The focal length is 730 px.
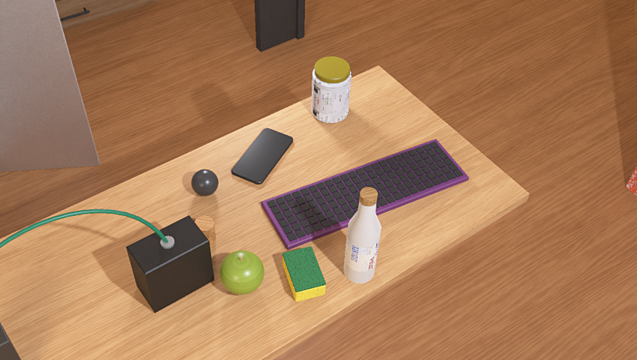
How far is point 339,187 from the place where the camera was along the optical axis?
153.8 centimetres

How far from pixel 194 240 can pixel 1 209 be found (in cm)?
129.1

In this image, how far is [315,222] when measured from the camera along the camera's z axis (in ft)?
4.838

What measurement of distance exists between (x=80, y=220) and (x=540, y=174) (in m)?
1.611

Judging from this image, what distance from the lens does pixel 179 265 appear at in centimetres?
129.2

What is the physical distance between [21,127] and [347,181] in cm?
124.8

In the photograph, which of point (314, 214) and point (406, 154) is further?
point (406, 154)

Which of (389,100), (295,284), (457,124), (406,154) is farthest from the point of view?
(457,124)

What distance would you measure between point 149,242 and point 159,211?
0.220m

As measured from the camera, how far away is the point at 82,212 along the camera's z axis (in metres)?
1.168

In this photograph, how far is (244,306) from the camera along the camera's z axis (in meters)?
1.358

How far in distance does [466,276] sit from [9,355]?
1400 millimetres

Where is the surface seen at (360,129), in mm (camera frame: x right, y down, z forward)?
(96, -117, 1682)

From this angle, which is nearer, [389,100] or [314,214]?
[314,214]

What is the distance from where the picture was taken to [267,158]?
1600 mm

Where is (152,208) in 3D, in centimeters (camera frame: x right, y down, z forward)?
(-34.4, 6.0, 150.6)

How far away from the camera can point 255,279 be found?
4.370 feet

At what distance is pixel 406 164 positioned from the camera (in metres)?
1.589

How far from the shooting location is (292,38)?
9.655 feet

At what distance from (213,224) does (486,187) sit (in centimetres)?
59.2

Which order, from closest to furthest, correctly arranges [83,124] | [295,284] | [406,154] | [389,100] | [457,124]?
[295,284] < [406,154] < [389,100] < [83,124] < [457,124]

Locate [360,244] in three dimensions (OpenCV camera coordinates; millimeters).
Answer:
(75, 115, 1307)
